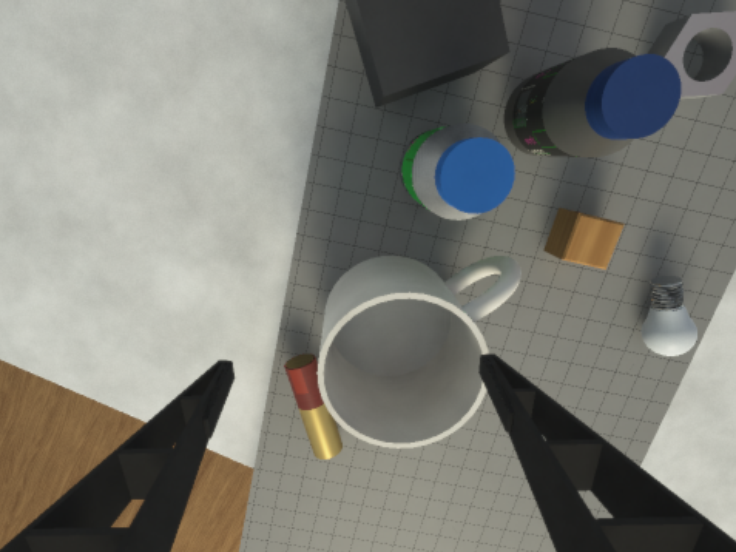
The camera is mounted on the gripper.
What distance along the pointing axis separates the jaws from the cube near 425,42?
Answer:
3.2 in
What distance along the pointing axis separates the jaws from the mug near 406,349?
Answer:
4.5 in
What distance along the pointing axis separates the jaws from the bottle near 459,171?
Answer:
1.6 in
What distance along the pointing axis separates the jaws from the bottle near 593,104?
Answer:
2.0 in
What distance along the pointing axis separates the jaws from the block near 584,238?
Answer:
4.0 in
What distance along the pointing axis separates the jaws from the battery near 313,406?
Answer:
3.6 in
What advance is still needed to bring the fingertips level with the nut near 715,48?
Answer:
5.1 in
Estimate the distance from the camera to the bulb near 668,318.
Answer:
10.9 in
